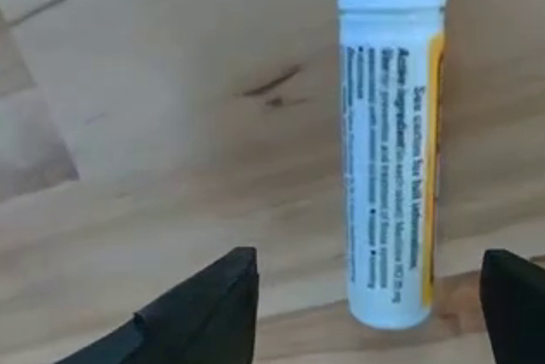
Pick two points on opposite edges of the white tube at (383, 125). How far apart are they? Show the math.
True size ≈ 1.7 cm
Opposite edges: (342, 125), (437, 125)
Size in pixels = 437 − 342 = 95 px
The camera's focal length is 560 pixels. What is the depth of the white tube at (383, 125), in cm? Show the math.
Depth = focal length × true size ÷ size in pixels = 560 × 1.7 ÷ 95 = 10.0 cm
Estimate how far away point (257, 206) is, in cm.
12.8
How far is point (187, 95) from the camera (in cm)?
12.1
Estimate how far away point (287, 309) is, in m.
0.136
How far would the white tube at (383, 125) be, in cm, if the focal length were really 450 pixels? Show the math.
Depth = focal length × true size ÷ size in pixels = 450 × 1.7 ÷ 95 = 8.1 cm
